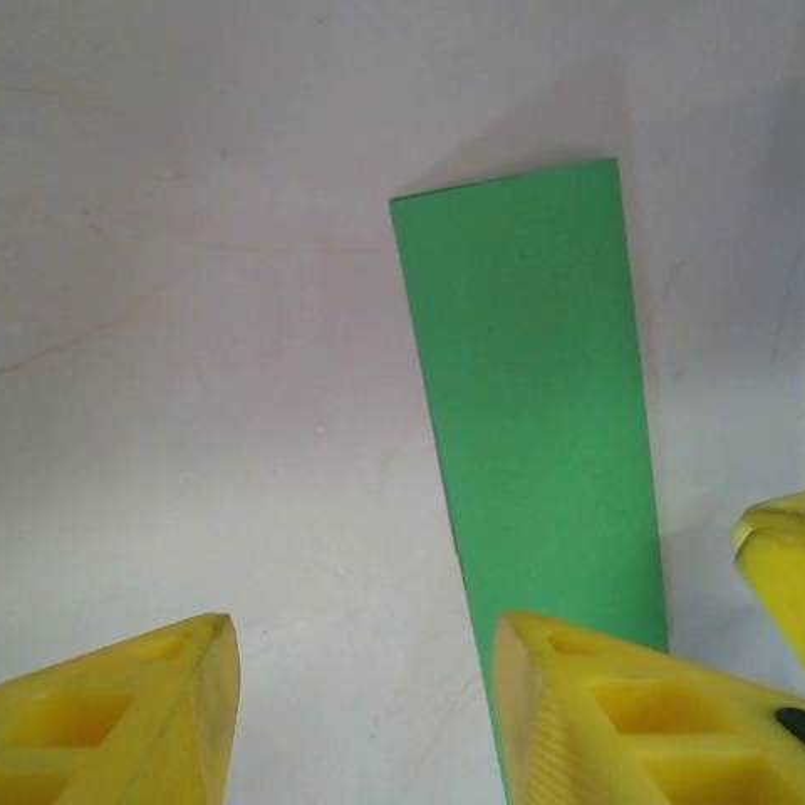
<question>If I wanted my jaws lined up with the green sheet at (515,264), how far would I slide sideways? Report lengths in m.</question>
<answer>right 0.045 m</answer>
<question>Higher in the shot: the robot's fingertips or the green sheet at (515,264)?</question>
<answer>the green sheet at (515,264)</answer>
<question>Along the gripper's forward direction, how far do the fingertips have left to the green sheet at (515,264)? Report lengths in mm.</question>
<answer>124 mm</answer>
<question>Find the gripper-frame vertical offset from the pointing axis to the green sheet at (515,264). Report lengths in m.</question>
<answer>up 0.024 m</answer>
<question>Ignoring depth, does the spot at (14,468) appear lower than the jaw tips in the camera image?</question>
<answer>no</answer>
